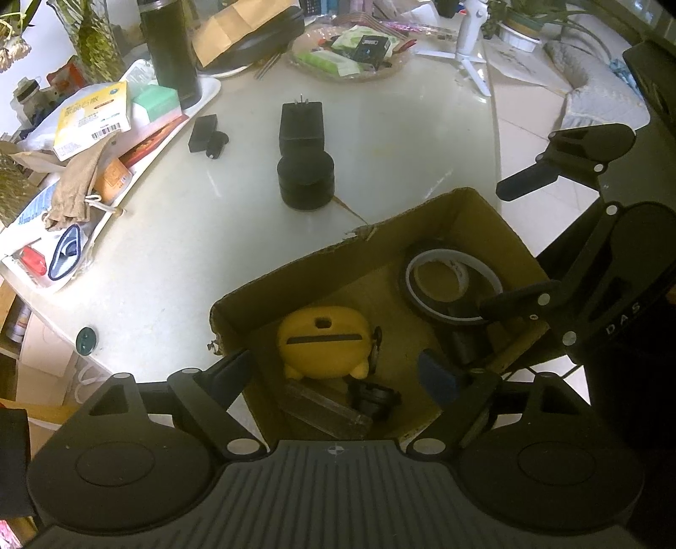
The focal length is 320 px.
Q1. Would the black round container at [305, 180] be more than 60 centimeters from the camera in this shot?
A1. no

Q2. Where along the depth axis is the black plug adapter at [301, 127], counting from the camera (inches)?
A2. Around 13.8 inches.

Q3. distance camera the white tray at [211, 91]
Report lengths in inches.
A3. 16.4 inches.

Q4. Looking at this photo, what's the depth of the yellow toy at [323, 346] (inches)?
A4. 8.6 inches.

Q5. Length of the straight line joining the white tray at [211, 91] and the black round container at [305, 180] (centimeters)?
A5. It's about 30.2 centimeters.

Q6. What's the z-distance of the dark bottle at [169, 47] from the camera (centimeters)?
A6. The depth is 31.0 centimeters.

